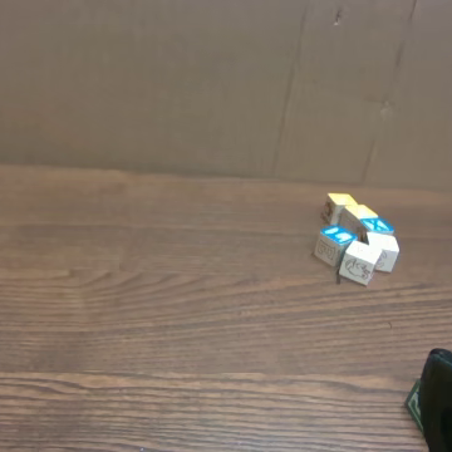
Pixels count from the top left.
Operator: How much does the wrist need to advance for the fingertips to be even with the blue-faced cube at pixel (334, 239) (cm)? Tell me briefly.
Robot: Roughly 30.8 centimeters.
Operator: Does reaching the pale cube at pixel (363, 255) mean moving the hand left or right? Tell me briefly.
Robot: Easy: right.
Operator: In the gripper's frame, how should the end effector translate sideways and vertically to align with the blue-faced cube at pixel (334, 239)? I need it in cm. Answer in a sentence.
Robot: It's 13.9 centimeters to the right and 12.8 centimeters down in the gripper's frame.
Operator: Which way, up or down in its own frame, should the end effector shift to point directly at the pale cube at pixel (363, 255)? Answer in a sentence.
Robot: To aim directly at the pale cube at pixel (363, 255), the end effector must shift, in its own frame, down.
